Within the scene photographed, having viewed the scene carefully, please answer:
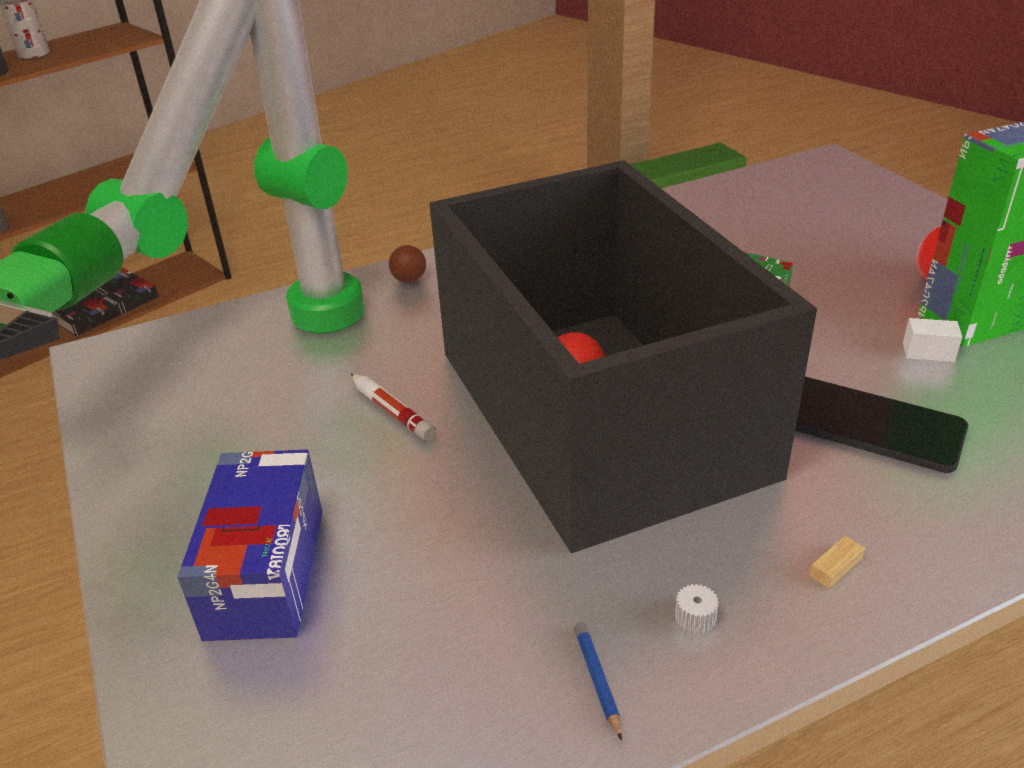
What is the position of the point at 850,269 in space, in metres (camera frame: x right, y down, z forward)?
(0.382, -0.129, 1.057)

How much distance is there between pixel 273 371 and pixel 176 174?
21.1cm

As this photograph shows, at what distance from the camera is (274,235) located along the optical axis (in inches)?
106.13

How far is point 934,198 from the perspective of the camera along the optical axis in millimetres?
1188

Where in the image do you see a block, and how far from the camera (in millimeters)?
(836, 561), 696 millimeters

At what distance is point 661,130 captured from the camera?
3198 mm

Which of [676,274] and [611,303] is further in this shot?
[611,303]

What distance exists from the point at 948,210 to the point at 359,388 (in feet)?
1.944

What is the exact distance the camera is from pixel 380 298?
104.9 cm

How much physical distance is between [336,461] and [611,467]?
0.267 meters

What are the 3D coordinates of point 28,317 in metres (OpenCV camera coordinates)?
(-0.363, -0.050, 0.703)

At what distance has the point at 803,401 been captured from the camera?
857mm

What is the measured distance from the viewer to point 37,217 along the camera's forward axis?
6.956ft

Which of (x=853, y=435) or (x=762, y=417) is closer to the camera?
(x=762, y=417)

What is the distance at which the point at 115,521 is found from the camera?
781 millimetres

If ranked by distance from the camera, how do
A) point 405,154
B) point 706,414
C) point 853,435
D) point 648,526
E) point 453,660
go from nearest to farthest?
point 453,660 → point 706,414 → point 648,526 → point 853,435 → point 405,154

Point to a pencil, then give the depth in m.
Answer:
(598, 677), 0.629 m

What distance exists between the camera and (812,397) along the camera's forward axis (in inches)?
33.90

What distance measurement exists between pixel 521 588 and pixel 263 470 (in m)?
0.217
